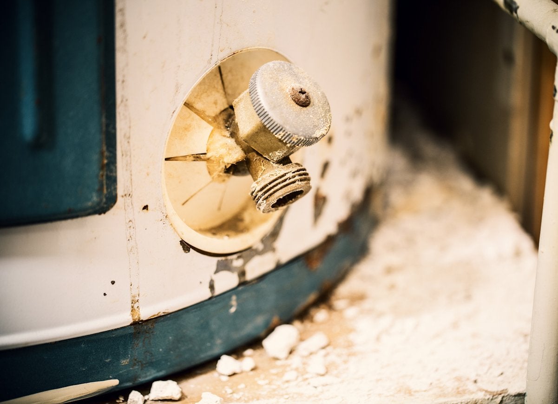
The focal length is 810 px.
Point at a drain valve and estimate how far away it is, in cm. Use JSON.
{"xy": [279, 131], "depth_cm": 33.2}
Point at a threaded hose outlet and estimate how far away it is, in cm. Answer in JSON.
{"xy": [280, 187], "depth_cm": 34.1}
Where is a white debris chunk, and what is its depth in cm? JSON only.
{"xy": [281, 342], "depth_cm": 39.5}
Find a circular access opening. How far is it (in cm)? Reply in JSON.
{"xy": [191, 175], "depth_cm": 36.8}
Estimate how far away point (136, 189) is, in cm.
33.9
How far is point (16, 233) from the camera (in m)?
0.32
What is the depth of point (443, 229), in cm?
53.7
